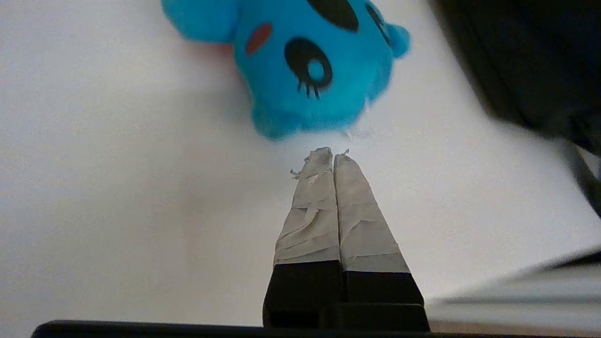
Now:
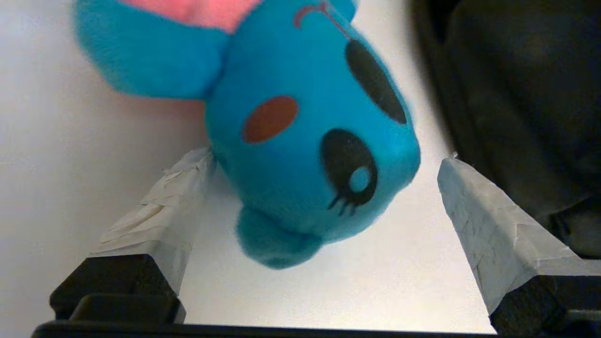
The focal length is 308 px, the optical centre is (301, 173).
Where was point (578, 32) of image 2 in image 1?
out of view
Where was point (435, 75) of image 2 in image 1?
[452, 15]
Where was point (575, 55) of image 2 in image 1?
out of view
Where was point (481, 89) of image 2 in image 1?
[494, 16]
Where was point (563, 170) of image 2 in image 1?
[581, 74]
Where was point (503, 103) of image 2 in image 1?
[515, 24]
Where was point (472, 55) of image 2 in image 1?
out of view
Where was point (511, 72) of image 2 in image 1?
out of view
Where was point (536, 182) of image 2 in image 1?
[552, 90]
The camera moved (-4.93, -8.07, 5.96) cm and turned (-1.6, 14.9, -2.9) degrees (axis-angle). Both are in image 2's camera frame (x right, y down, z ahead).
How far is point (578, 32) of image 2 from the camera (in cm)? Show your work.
In image 1: out of view, so can't triangulate
Depth ≈ 26.5 cm
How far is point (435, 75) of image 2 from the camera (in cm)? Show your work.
In image 1: (452, 15)
Lens distortion: small
With the camera's turn undone = (452, 15) rotated by (1.6, -14.9, 2.9) degrees = (371, 24)
Parallax in x = 371 − 435 = -64 px
Pixels from centre = 371 − 301 = 70 px
Depth = (focal length × move right − pixels from centre × move ahead) / parallax = (308 × (-4.93) − 70 × 5.96) / (-64) = (-1518.44 − 417.2) / (-64) = -1935.64 / (-64) = 30.2 cm
